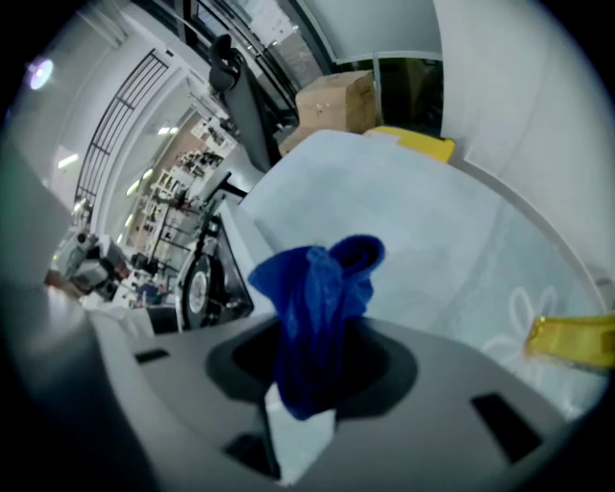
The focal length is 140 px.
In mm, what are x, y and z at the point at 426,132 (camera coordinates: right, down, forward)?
(992, -943, 873)

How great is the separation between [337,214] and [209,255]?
212 millimetres

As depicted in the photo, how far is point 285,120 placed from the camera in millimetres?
2086

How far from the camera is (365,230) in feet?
0.625

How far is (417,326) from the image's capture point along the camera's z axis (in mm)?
122

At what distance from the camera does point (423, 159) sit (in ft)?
0.596

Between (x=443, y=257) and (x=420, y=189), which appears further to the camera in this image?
(x=420, y=189)

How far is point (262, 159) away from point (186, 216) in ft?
13.527

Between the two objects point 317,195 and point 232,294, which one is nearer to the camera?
point 232,294

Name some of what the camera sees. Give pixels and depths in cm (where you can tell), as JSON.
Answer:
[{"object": "cardboard box", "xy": [335, 102]}, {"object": "stove", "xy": [207, 288], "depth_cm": 17.4}, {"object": "cloth", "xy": [321, 288]}]

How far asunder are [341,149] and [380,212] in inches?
7.05

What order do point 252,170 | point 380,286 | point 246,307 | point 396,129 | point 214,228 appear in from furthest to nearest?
point 252,170
point 396,129
point 214,228
point 380,286
point 246,307

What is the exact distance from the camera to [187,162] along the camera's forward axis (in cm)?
336.3

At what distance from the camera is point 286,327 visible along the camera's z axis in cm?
8.1

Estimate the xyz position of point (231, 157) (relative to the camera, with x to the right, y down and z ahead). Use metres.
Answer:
(-2.094, -2.172, 3.160)

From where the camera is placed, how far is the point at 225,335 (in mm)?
60

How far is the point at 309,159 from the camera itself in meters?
0.308

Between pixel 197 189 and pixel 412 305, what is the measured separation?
515.3 cm
